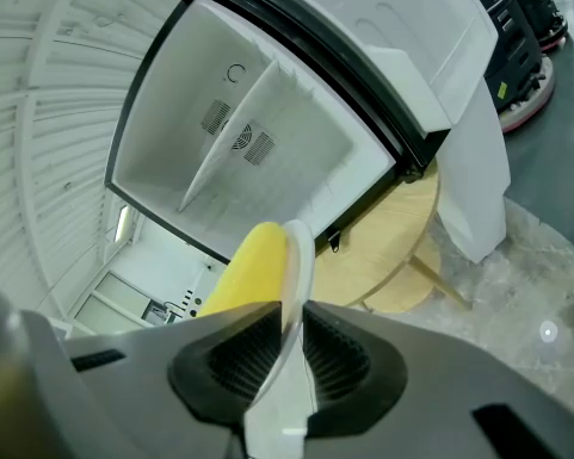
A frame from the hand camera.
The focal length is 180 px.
The camera's distance to the spot at pixel (x=337, y=254) is greater than its distance to the corn at (x=246, y=268) by 21.9 cm.
From where the picture was taken, the spot at pixel (x=257, y=253) is about 13.7 cm away.
Looking through the camera, the spot at pixel (x=338, y=365) is about 7.7 cm away.
Taking depth into account, the spot at pixel (x=442, y=303) and the corn at (x=246, y=268) are 92.4 cm apart.
Between the spot at pixel (x=153, y=302) and the spot at pixel (x=442, y=303), the one more in the foreground is the spot at pixel (x=442, y=303).
